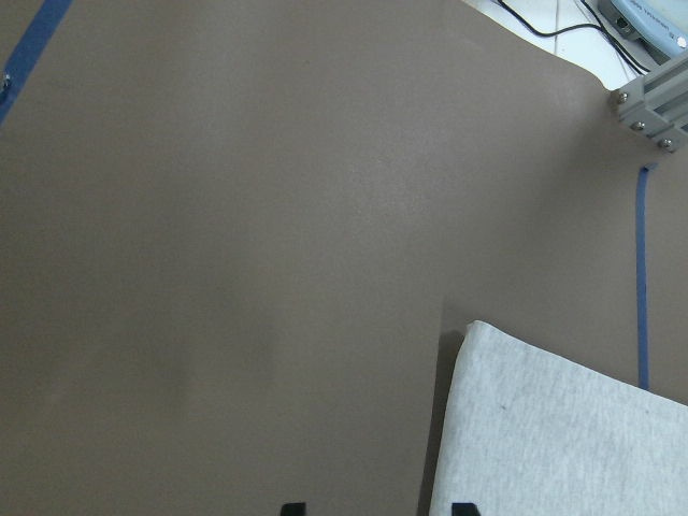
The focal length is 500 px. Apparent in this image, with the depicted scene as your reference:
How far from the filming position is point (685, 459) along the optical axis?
1.083 ft

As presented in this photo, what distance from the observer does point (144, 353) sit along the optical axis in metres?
0.210

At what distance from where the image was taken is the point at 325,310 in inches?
9.88

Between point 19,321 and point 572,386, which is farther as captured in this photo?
point 572,386

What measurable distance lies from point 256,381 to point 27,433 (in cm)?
8.9

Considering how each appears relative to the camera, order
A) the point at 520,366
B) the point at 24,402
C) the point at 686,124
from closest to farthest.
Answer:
the point at 24,402 < the point at 520,366 < the point at 686,124

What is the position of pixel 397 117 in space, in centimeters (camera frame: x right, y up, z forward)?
(3.2, 8.8, 30.6)

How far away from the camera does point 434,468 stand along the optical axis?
0.253 metres

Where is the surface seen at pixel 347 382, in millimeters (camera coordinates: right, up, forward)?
(2, -59, 245)

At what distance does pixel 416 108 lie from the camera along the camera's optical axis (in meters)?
0.315

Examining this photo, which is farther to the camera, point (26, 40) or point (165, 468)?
point (26, 40)

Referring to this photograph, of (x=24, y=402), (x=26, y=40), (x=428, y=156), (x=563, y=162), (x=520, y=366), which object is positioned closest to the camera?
(x=24, y=402)

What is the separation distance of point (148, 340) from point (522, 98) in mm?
299

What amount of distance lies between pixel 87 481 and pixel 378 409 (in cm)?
13.0

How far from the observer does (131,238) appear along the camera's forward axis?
0.221m

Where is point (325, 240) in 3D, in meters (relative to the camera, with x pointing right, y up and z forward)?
(-0.010, 0.011, 0.262)

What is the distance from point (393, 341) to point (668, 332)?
228 mm

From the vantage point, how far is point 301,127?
275 millimetres

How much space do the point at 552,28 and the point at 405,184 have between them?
0.428m

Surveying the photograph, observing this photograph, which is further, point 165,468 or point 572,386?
point 572,386

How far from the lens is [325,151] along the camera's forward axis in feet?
0.909

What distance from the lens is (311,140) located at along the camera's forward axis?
10.81 inches

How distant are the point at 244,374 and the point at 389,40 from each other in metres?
0.228
